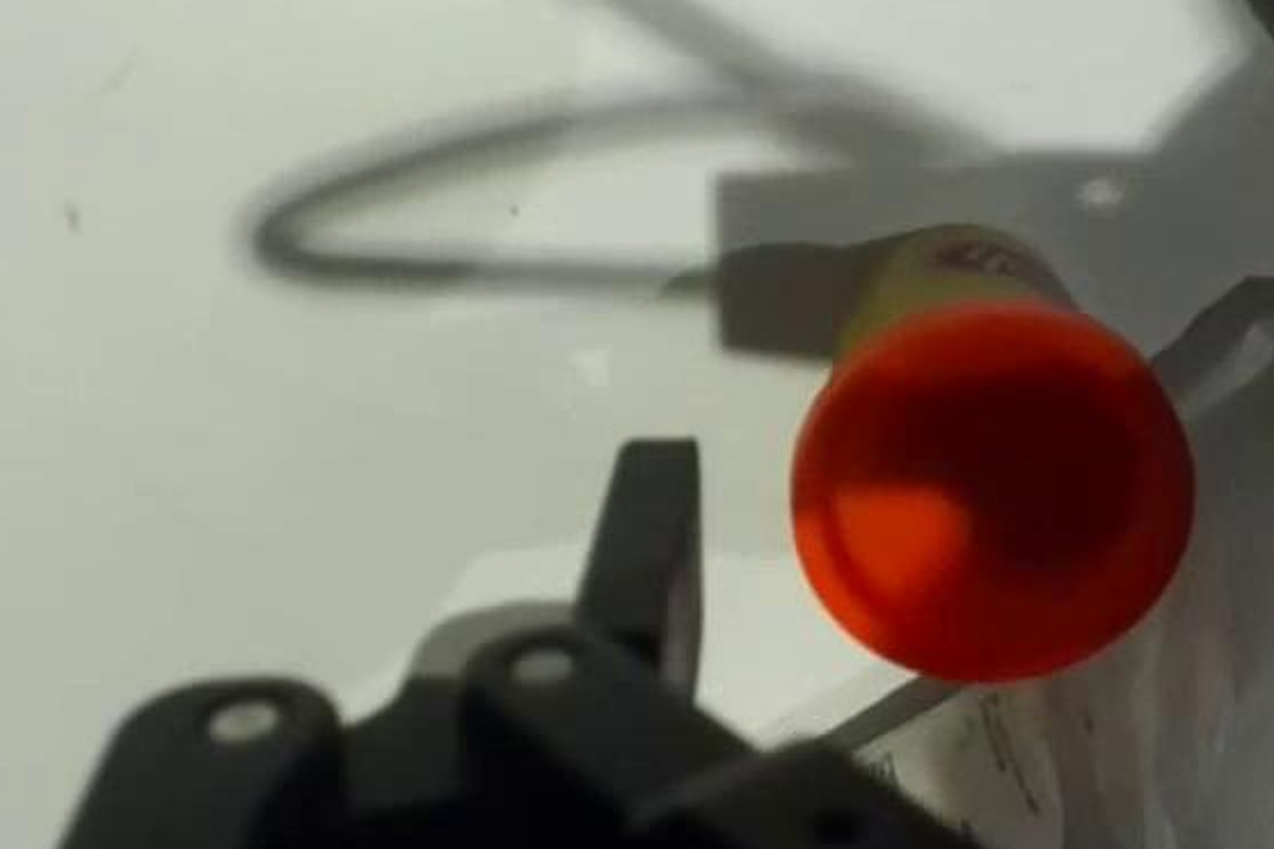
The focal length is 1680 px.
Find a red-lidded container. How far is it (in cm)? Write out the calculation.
Pixel: (993, 497)
Edge pixels: (806, 417), (1191, 506)
Size in the image = sqrt((1191 - 806)^2 + (506 - 417)^2) = 395 px
Real size ≈ 5.0 cm
Distance = focal length * real size / size in the image = 1680 * 5.0 / 395 = 21.3 cm
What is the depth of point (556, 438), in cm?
26.8
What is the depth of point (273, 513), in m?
0.27
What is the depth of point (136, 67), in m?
0.25
